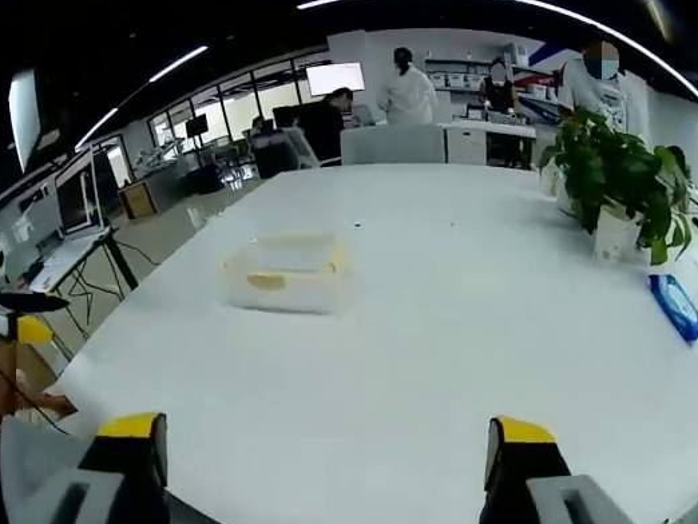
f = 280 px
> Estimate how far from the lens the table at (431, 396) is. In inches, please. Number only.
10.5
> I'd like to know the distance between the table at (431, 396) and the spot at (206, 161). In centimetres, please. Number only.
584.0
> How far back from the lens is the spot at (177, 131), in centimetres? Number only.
496.7
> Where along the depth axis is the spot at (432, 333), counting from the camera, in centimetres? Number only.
34.4
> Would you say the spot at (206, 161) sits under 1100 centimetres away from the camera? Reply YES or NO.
YES
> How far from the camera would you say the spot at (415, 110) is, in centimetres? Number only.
204.4
